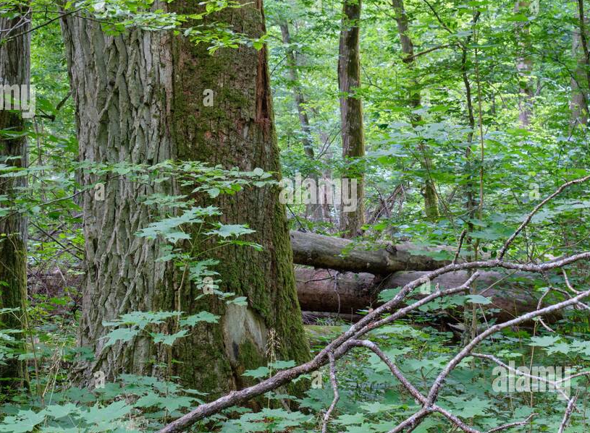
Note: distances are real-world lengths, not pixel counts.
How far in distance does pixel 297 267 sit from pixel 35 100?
12.9 ft

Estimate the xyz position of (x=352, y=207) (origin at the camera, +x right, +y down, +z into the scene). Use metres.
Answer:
(0.94, -0.15, 10.79)

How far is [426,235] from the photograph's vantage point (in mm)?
5985

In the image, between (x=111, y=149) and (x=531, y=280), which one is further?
(x=531, y=280)

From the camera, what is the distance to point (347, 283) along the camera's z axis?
8.51 meters

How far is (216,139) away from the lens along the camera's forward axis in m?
4.61

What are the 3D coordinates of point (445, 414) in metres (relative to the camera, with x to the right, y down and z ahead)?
(0.59, 0.78, 2.62)

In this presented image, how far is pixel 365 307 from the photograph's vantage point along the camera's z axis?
8396mm

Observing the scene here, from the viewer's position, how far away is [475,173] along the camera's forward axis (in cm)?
580

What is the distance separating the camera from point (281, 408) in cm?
435

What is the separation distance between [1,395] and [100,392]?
1.79 m

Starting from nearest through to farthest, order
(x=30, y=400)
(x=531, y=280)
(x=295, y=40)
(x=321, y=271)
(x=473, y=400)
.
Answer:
(x=473, y=400)
(x=30, y=400)
(x=531, y=280)
(x=321, y=271)
(x=295, y=40)

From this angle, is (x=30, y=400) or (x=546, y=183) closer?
(x=30, y=400)

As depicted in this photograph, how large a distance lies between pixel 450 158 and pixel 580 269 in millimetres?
1721

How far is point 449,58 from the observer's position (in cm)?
643

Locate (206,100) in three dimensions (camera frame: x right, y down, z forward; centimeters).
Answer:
(-60, -80, 463)

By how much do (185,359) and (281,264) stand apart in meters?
0.98

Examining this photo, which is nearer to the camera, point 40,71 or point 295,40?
point 40,71

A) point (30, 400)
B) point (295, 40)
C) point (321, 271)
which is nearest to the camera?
point (30, 400)

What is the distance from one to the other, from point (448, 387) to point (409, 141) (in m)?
1.96

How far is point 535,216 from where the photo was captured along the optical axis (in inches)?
216

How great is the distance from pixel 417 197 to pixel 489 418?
32.9ft

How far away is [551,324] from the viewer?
8012mm
